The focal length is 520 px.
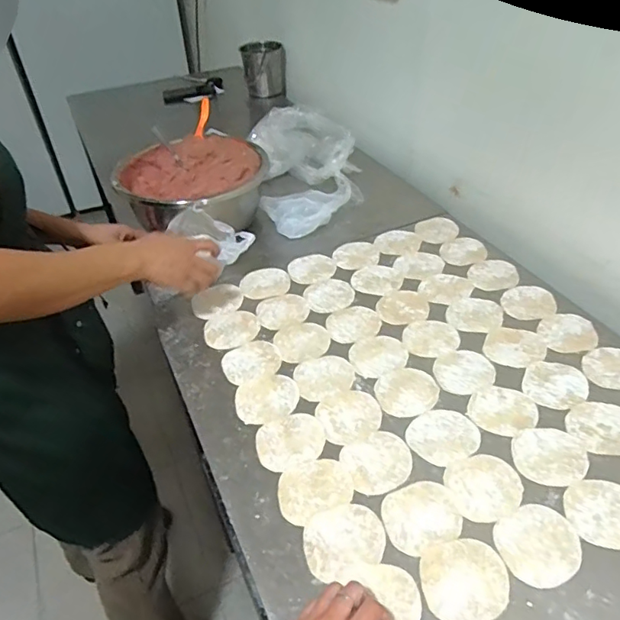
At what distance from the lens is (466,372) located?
0.713 meters

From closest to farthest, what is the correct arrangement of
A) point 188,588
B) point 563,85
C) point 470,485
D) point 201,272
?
1. point 470,485
2. point 201,272
3. point 563,85
4. point 188,588

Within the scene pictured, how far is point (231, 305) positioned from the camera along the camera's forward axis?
0.831m

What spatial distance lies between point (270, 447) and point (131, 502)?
36.3 cm

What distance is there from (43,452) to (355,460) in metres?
0.473

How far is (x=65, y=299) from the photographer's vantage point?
2.042 feet

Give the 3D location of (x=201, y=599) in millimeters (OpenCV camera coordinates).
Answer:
(-254, 682, 1226)

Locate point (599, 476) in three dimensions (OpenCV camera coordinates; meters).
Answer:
(0.327, 0.188, 0.588)

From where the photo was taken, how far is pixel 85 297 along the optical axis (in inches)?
25.34

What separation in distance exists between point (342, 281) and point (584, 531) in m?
0.491

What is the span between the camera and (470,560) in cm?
52.4

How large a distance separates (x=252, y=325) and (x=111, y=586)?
506mm

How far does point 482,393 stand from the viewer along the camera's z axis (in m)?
0.683

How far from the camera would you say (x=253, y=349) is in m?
0.761

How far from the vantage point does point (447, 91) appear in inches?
42.35

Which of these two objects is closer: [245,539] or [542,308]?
[245,539]

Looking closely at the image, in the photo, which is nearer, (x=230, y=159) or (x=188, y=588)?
(x=230, y=159)

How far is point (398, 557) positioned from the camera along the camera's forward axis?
53.1 cm

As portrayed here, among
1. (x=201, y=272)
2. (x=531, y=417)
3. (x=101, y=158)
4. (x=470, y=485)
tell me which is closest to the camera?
(x=470, y=485)

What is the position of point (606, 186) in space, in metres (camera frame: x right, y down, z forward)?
(0.480, -0.200, 0.844)

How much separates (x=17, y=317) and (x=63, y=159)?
194.5cm

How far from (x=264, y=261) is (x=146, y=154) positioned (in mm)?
318

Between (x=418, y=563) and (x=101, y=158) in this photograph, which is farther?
(x=101, y=158)
